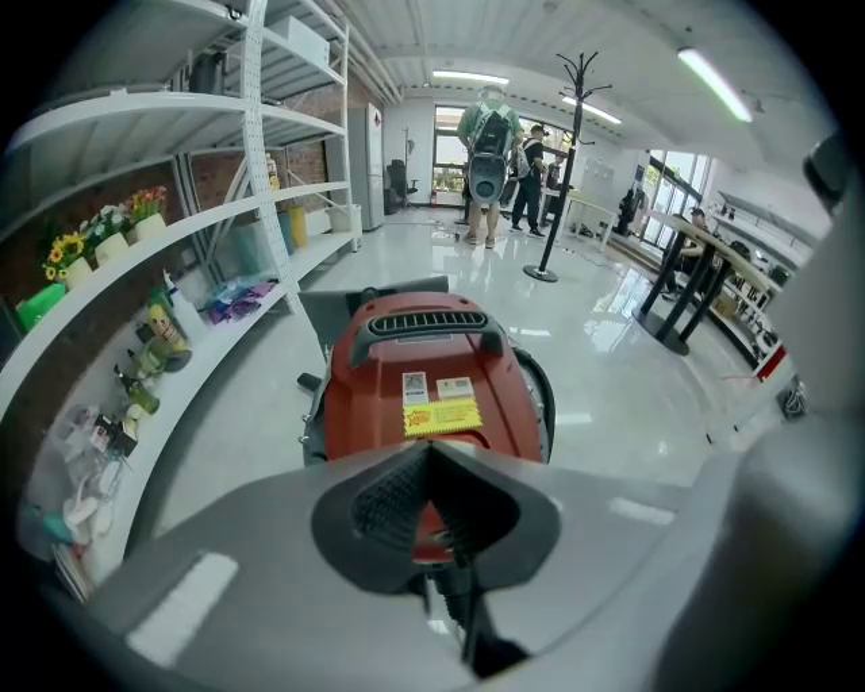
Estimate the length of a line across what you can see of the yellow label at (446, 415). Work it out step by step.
True size ≈ 6.0 cm
Endpoints: (403, 422), (479, 411)
Size in the image = √((479 - 403)² + (422 - 411)²) = 77 px
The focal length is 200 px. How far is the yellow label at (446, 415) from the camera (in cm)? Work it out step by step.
Depth = focal length · true size / size in the image = 200 · 6.0 / 77 = 15.6 cm
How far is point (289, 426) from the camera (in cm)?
52.8
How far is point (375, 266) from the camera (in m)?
1.43
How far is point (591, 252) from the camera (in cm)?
257.9
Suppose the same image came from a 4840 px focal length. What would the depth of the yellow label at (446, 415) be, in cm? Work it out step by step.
Depth = focal length · true size / size in the image = 4840 · 6.0 / 77 = 377.1 cm
